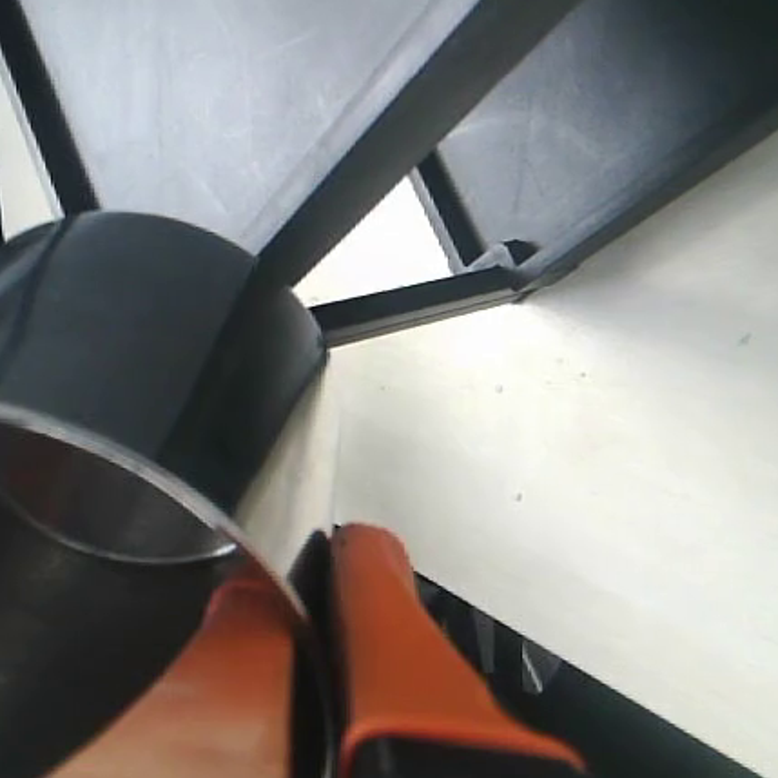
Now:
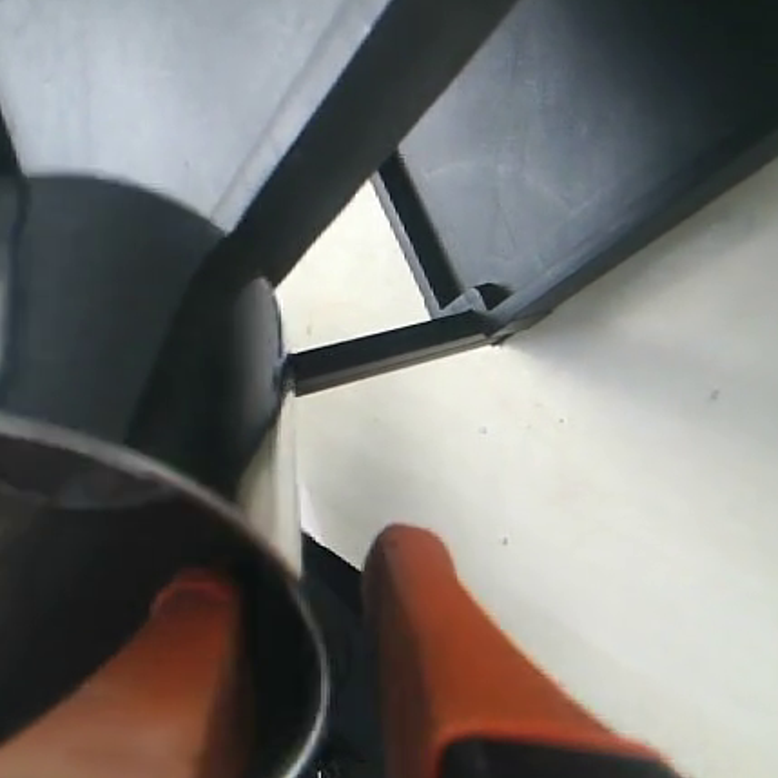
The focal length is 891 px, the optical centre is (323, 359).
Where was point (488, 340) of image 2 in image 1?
[514, 295]
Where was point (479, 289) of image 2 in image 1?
[507, 244]
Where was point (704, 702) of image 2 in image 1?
[724, 639]
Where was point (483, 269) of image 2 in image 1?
[509, 225]
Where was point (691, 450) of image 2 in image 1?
[719, 394]
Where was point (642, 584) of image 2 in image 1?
[664, 528]
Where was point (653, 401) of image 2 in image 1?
[681, 348]
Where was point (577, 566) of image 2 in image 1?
[596, 516]
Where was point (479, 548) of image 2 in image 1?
[492, 505]
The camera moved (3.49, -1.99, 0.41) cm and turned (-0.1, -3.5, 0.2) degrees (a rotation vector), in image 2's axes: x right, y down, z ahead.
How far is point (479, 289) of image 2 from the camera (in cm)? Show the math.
Match in image 1: (507, 244)
Lens distortion: small
Corrected for the turn = (507, 244) rotated by (0.1, 3.5, -0.2) degrees = (564, 240)
Parallax in x = 564 − 479 = 85 px
Pixels from centre = 564 − 323 = 241 px
Depth = (focal length × move right − pixels from centre × move ahead) ÷ parallax = (891 × 3.49 − 241 × 0.41) ÷ 85 = (3109.59 − 98.81) ÷ 85 = 3010.78 ÷ 85 = 35.4 cm
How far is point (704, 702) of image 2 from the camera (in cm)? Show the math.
Match in image 1: (724, 639)
Lens distortion: small
Corrected for the turn = (724, 639) rotated by (0.1, 3.5, -0.2) degrees = (792, 644)
Parallax in x = 792 − 704 = 88 px
Pixels from centre = 792 − 323 = 469 px
Depth = (focal length × move right − pixels from centre × move ahead) ÷ parallax = (891 × 3.49 − 469 × 0.41) ÷ 88 = (3109.59 − 192.29) ÷ 88 = 2917.3 ÷ 88 = 33.2 cm
